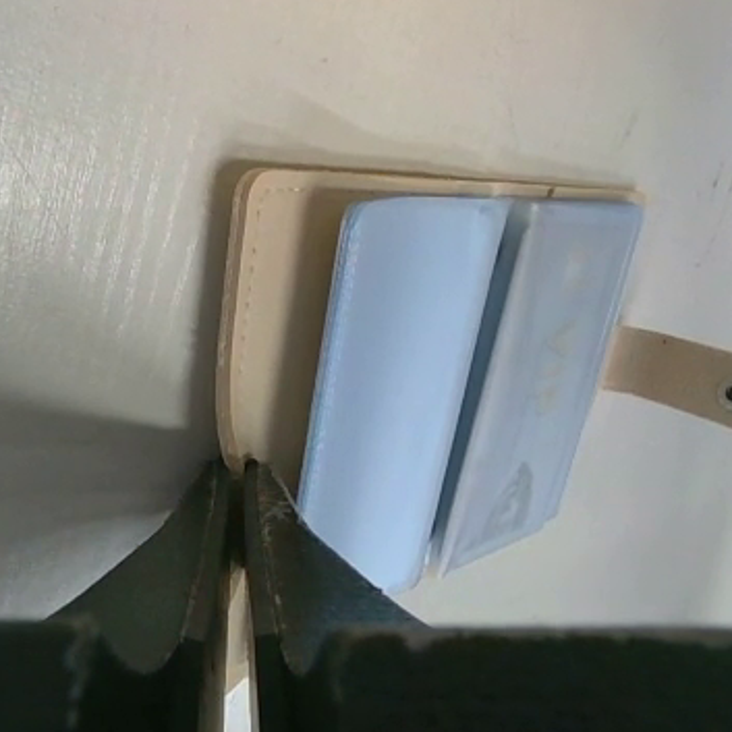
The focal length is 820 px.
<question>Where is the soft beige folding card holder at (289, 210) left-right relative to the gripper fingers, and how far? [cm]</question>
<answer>Right by 0.9 centimetres.</answer>
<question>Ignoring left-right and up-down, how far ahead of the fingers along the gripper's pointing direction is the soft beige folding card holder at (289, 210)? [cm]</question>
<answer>2.6 centimetres.</answer>
